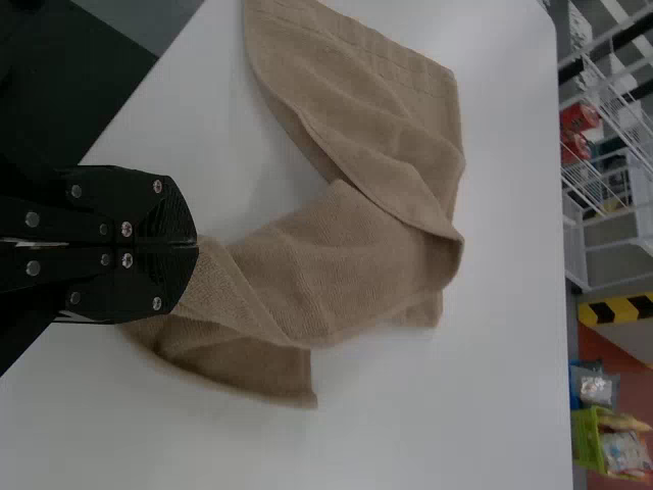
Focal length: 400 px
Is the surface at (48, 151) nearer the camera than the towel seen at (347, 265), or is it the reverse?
I'd say the towel seen at (347, 265).
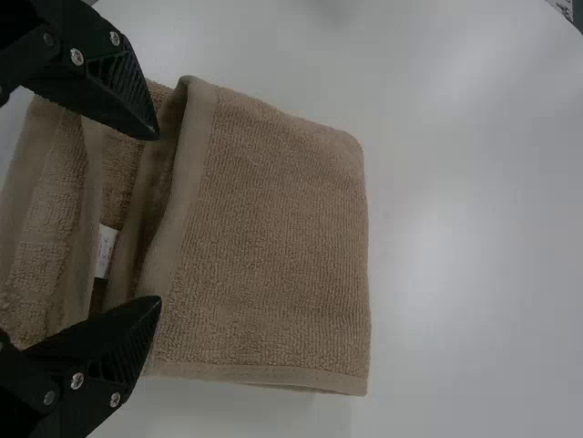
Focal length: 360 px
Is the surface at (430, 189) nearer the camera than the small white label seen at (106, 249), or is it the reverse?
I'd say the small white label seen at (106, 249).
